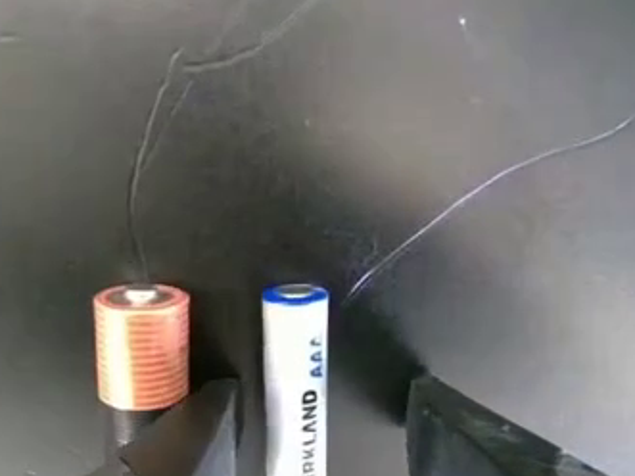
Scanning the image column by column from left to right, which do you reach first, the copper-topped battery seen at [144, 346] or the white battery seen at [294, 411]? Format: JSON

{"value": "the copper-topped battery"}

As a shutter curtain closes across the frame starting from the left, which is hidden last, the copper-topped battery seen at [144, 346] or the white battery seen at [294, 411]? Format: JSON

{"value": "the white battery"}

